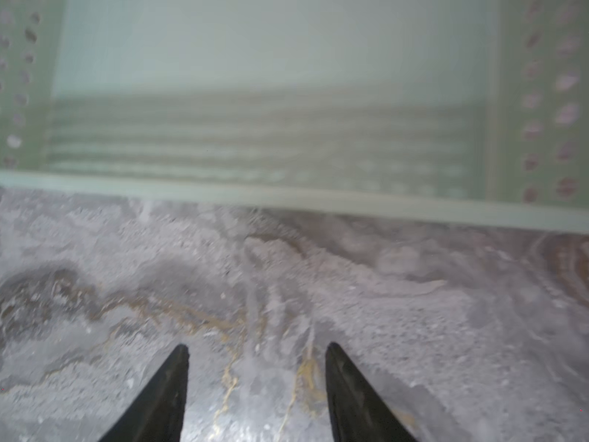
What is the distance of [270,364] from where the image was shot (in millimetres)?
155

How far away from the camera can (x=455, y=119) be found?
0.16 m

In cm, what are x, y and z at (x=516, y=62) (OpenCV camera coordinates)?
(12.7, -8.7, 16.5)

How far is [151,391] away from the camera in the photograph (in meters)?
0.07

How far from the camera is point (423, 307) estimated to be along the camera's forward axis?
156 millimetres

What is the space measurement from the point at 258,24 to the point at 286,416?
24.2cm

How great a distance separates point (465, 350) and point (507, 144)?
0.11m

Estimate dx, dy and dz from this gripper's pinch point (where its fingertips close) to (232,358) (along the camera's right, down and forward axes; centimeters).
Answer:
(-2.5, 3.3, 6.1)

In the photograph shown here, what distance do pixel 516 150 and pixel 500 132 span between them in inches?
0.50

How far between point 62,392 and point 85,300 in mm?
63

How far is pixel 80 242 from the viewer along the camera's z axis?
6.41 inches

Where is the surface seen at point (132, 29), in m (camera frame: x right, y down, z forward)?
(-0.126, -0.140, 0.173)

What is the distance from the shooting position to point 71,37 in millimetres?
175

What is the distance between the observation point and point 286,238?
0.526 ft

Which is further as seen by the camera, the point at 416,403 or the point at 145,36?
the point at 145,36

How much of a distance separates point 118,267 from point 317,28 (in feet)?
0.68

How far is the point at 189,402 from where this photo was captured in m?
0.15

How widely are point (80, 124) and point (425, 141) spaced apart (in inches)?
9.68

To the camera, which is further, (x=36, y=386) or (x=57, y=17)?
(x=57, y=17)

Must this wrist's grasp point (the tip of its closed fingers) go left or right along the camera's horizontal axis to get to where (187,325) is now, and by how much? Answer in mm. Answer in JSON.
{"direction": "left", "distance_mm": 56}

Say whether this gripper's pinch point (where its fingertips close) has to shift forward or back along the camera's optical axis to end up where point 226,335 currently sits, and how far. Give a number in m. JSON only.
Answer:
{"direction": "forward", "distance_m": 0.063}

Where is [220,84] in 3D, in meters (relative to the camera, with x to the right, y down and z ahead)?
(-0.053, -0.091, 0.168)

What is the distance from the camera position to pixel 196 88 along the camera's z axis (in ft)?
0.55

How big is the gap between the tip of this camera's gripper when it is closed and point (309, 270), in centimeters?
7.2
